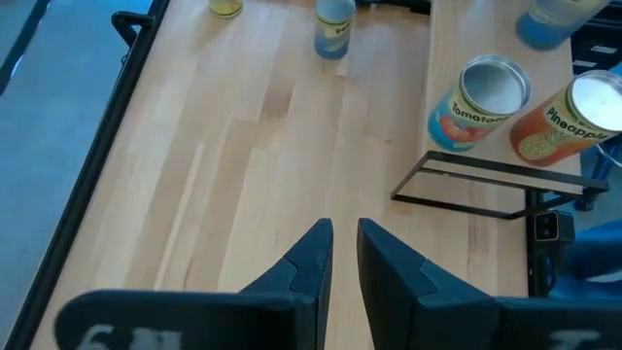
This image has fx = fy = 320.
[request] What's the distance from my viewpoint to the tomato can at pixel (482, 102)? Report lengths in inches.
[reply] approx. 12.0 in
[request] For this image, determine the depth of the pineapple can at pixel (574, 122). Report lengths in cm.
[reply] approx. 30.6 cm
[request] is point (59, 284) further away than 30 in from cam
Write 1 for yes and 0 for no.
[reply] 0
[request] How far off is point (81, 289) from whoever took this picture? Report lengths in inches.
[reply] approx. 18.5 in
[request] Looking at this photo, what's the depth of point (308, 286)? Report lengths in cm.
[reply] approx. 6.1 cm
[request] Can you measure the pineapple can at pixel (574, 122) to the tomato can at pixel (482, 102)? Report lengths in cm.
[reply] approx. 9.5 cm
